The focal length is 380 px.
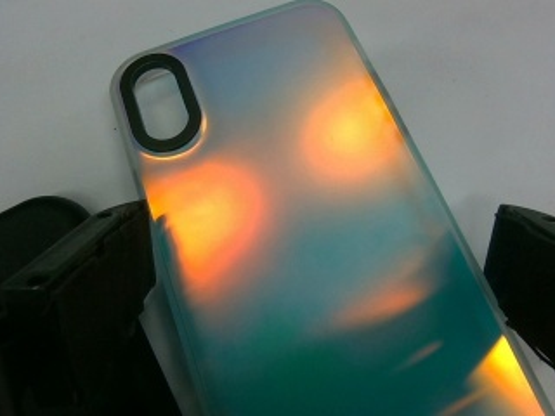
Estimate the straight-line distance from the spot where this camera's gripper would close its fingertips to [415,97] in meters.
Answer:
0.053

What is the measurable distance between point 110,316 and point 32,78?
91 millimetres

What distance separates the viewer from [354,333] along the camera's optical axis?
85 millimetres

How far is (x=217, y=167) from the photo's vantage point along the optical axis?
0.352 feet

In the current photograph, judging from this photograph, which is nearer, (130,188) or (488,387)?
(488,387)

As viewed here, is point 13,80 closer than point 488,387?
No

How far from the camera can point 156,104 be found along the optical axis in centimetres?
11.7

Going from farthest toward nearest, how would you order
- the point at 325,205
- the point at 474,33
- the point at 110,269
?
1. the point at 474,33
2. the point at 325,205
3. the point at 110,269

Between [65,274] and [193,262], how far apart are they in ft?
0.111

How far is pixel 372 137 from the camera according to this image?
0.361 ft

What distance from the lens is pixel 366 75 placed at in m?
0.117

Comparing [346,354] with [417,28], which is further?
[417,28]

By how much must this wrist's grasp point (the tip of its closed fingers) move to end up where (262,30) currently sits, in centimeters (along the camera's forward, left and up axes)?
(0.7, 1.6, 6.4)

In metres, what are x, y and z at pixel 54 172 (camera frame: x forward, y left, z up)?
(0.110, 0.065, 0.010)

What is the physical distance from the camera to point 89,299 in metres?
0.064

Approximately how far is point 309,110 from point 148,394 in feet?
0.282

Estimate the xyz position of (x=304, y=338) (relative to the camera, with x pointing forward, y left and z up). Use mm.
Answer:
(85, -6, -30)

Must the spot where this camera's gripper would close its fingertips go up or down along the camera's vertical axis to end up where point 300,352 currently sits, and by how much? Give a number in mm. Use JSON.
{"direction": "down", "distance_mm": 25}

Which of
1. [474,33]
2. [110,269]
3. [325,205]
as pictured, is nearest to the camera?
[110,269]

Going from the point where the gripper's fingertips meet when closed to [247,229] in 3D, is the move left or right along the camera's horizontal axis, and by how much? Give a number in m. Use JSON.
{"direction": "left", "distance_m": 0.020}

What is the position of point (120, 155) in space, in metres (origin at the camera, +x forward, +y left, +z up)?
(0.112, 0.046, 0.016)

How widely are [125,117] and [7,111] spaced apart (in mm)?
39

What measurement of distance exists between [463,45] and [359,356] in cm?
10.5

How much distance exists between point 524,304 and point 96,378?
84 mm

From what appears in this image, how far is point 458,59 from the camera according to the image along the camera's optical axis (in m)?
0.122

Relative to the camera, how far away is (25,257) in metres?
0.093

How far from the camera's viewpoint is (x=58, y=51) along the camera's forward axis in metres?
0.123
